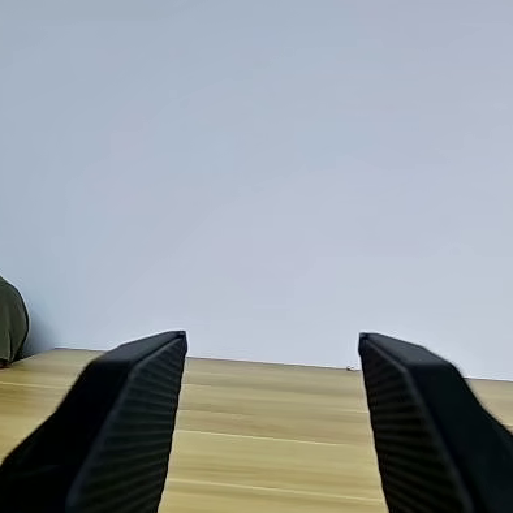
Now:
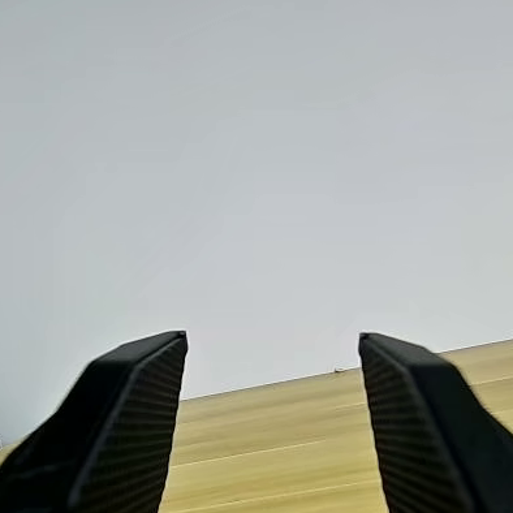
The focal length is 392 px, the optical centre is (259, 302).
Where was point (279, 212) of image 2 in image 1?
[330, 212]
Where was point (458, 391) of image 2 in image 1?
on the gripper
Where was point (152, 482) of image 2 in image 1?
on the gripper
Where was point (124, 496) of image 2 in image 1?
on the gripper
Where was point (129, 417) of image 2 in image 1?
on the gripper
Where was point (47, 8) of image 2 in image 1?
out of view
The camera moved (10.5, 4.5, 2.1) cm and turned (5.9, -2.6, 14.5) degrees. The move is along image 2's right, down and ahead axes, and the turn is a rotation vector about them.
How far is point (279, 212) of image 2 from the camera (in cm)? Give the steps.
Same point in image 1: (330, 212)
Lens distortion: small
With the camera's turn undone = (330, 212) rotated by (-5.9, 2.6, -14.5) degrees = (327, 236)
Disparity in x = 327 - 279 = 48 px
Pixels from centre = 327 - 259 = 68 px
Depth = (focal length * move right - pixels from centre * move ahead) / disparity = (392 * 10.5 - 68 * 2.1) / 48 = (4116 - 142.8) / 48 = 3973.2 / 48 = 82.8 cm
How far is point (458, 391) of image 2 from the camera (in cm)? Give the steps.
Same point in image 1: it moves with the camera, so can't triangulate
Estimated depth ~ 6.6 cm
